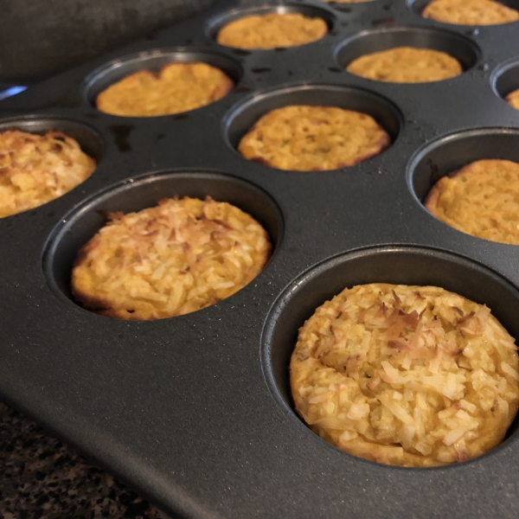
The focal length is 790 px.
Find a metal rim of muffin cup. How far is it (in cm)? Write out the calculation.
Pixel: (144, 199)
Opposite edges: (46, 242), (259, 187)
Size in pixels = √((259 - 46)² + (242 - 187)²) = 220 px
Real size ≈ 6.7 cm
Distance from the camera = focal length · real size / size in pixels = 790 · 6.7 / 220 = 24.1 cm
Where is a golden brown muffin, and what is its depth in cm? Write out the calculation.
Pixel: (169, 259)
Opposite edges: (72, 284), (267, 235)
Size in pixels = √((267 - 72)² + (284 - 235)²) = 201 px
Real size ≈ 5.8 cm
Distance from the camera = focal length · real size / size in pixels = 790 · 5.8 / 201 = 22.8 cm
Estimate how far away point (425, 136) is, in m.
0.248
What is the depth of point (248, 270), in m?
0.222
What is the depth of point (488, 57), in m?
0.292
